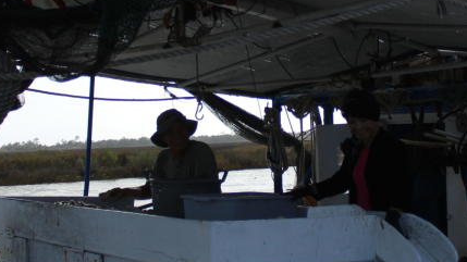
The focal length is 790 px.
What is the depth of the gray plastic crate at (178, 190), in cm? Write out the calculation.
Edge pixels: (151, 194), (220, 193)
Real size ≈ 33.2 cm
Size in pixels = √((220 - 151)² + (194 - 193)²) = 69 px
Distance from the camera = focal length × real size / size in pixels = 790 × 33.2 / 69 = 380.1 cm
